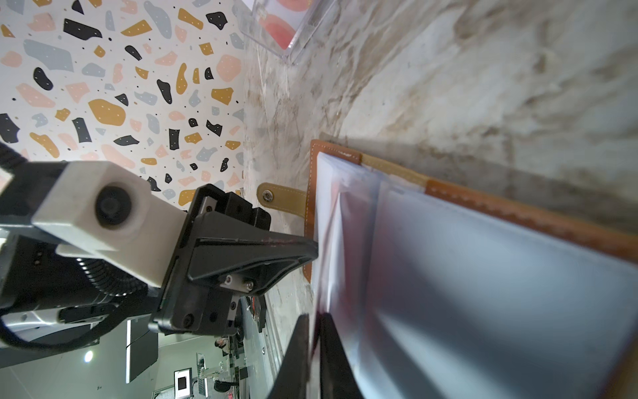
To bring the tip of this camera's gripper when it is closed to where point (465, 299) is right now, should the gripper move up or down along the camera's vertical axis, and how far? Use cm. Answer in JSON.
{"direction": "up", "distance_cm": 2.3}

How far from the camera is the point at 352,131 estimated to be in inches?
4.77

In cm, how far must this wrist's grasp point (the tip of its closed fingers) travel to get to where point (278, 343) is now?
25.4

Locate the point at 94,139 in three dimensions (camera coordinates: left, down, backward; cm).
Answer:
(52.7, -12.9, -53.3)

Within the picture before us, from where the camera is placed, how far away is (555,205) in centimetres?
4.9

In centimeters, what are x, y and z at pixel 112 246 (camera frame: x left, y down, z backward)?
(9.6, 2.2, -10.6)

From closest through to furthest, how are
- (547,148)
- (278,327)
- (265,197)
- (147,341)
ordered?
(547,148) → (265,197) → (278,327) → (147,341)

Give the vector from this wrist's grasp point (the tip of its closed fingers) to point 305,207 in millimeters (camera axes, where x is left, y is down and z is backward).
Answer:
(6, -43, -74)

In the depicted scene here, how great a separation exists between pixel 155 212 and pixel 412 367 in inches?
6.31

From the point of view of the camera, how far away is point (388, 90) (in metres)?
0.09

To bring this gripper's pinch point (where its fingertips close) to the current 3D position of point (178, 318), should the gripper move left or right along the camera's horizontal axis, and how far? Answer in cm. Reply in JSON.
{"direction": "left", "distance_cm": 8.0}

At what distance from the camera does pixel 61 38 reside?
1.472 feet

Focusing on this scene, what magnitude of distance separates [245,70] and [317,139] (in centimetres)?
43.1

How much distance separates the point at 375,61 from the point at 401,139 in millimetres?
38

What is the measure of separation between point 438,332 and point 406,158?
0.06 m

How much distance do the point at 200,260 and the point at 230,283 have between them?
0.03 m

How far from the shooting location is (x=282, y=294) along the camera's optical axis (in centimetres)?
26.9

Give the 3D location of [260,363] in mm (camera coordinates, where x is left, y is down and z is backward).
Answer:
(113, 325, -467)

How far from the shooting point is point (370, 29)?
0.339 feet

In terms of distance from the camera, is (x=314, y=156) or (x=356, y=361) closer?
(x=356, y=361)

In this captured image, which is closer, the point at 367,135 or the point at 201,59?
the point at 367,135

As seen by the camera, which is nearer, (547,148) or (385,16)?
(547,148)

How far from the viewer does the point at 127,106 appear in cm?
52.9

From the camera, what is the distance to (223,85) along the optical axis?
0.57 meters

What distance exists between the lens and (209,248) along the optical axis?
0.14 metres

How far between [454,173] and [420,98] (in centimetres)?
2.9

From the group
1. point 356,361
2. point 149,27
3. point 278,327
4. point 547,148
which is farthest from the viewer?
point 149,27
